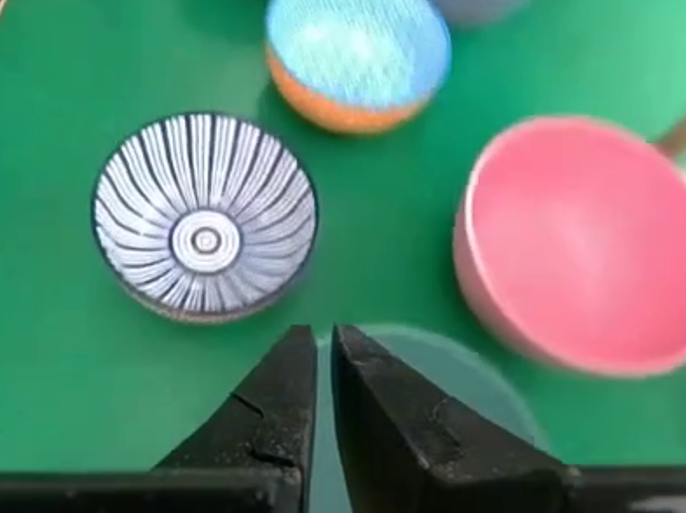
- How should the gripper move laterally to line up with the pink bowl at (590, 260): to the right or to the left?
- right
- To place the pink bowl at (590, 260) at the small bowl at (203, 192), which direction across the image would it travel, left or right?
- left
